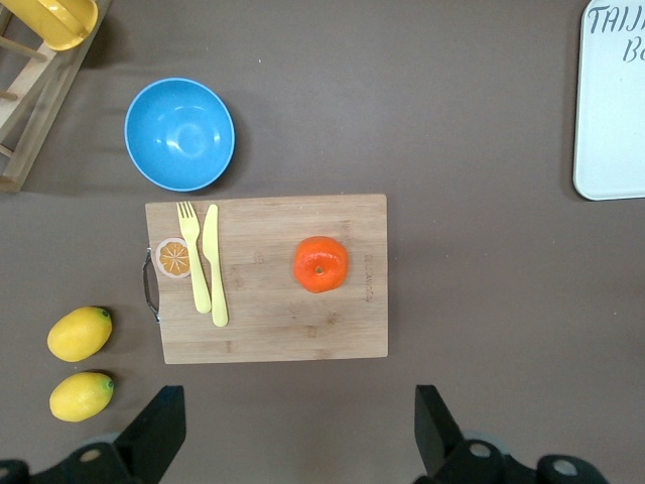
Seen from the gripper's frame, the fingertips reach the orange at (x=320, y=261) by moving 0.1 inches to the right, 0.6 inches up and 12.8 inches forward.
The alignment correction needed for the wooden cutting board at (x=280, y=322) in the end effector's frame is 2.2 inches to the left and 3.2 inches down.
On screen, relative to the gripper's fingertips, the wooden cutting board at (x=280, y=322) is higher.
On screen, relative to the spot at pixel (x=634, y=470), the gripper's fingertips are higher.
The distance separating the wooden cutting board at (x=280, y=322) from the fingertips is 15.9 inches.
